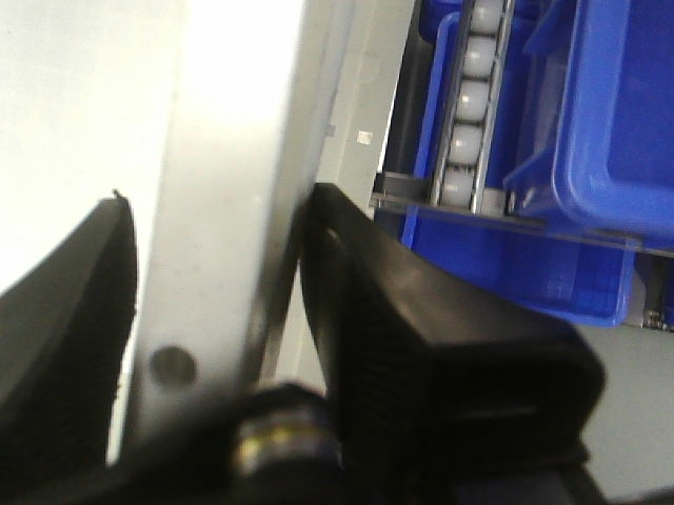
Please tell me whether pixel [154, 250] or pixel [467, 441] is farther from the camera. Tell me briefly.

I think pixel [154, 250].

What's the distance to pixel [55, 470] from the camera position in metres? Tell me briefly.

It's roughly 0.068 m from the lens.

What depth does the camera see pixel [309, 302] at in metres? Tell me briefly.

Roughly 0.122 m from the viewpoint.

At what distance from the camera does pixel [516, 339] appear in metres? Tell me briefly.

0.060 m.

Pixel [60, 378]: more than 0.09 m from the lens or not?

no

Please tell me the depth of pixel [256, 205] as seen from the camera. (Unit: metres) Tell me briefly.

Around 0.084 m.

